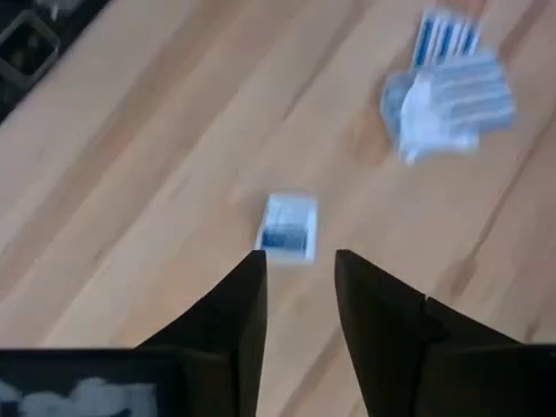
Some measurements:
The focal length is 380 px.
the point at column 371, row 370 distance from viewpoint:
88 millimetres
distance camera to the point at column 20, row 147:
302 millimetres
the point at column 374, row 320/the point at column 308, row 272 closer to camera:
the point at column 374, row 320
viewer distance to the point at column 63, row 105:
308 millimetres
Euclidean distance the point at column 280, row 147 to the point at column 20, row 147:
214 millimetres
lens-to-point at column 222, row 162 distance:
304 millimetres
